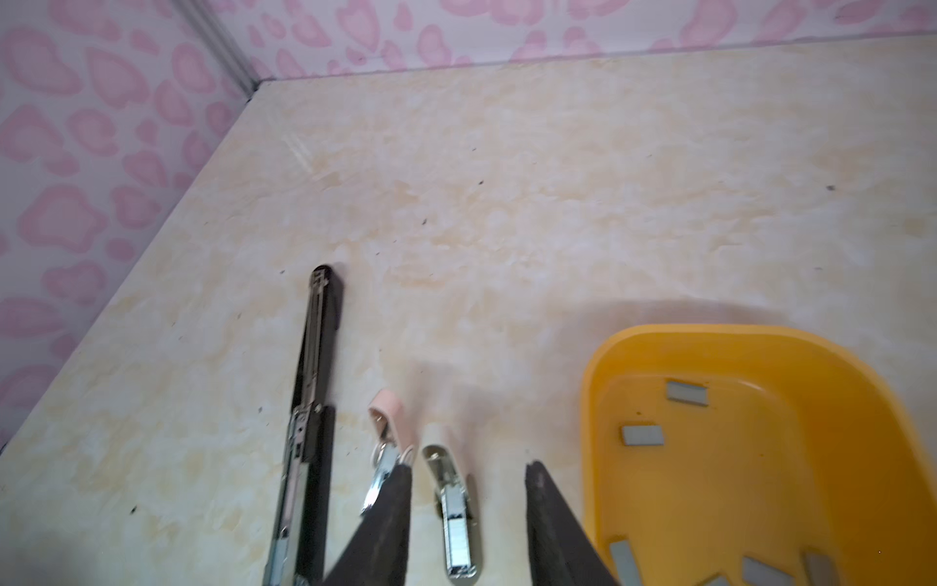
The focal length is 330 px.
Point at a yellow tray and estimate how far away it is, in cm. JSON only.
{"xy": [782, 470], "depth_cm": 22.3}
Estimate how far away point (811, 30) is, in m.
0.399
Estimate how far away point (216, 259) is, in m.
0.441
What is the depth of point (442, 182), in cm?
41.1
